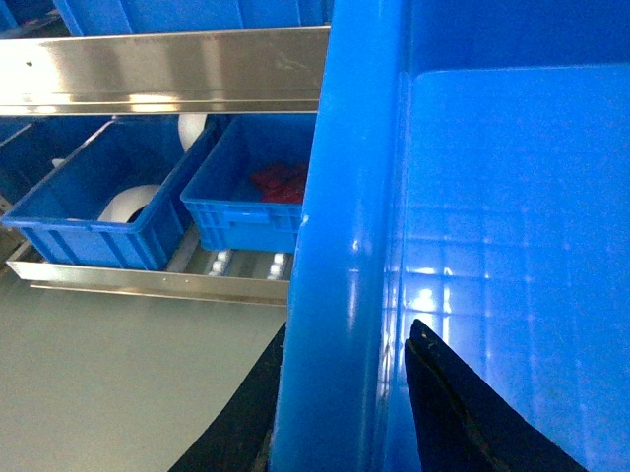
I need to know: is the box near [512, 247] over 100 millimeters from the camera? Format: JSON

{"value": true}

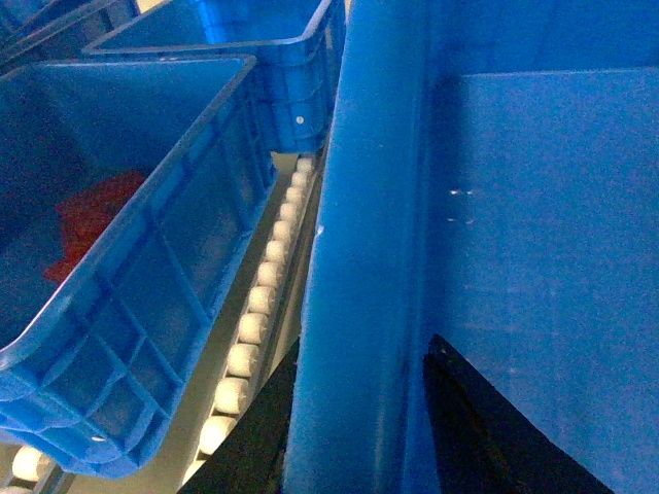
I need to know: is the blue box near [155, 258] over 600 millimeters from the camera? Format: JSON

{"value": false}

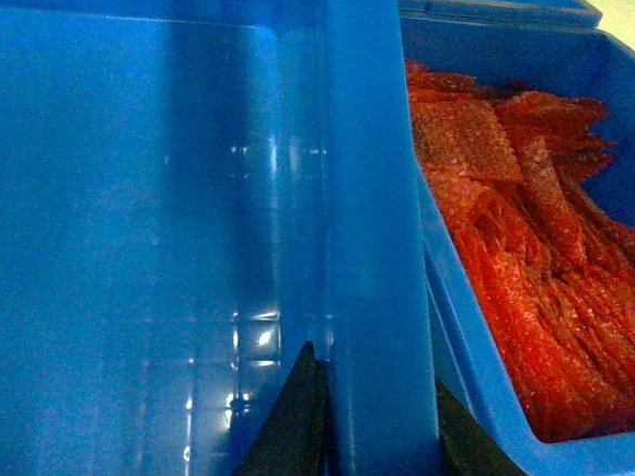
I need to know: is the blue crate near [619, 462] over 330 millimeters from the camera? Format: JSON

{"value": false}

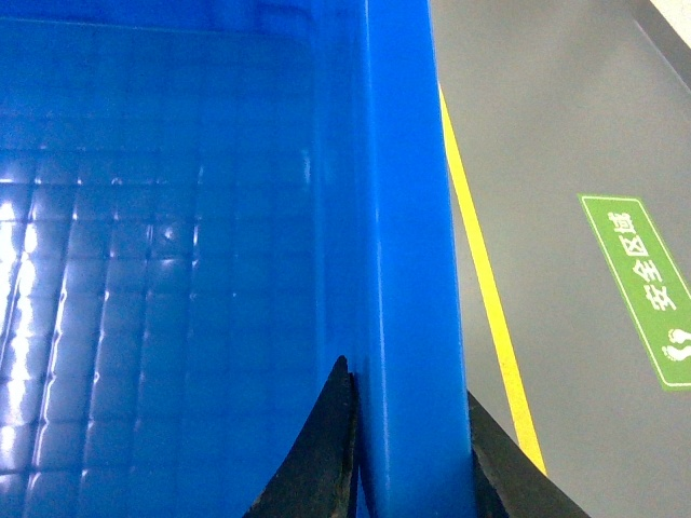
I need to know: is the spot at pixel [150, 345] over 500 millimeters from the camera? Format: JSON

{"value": false}

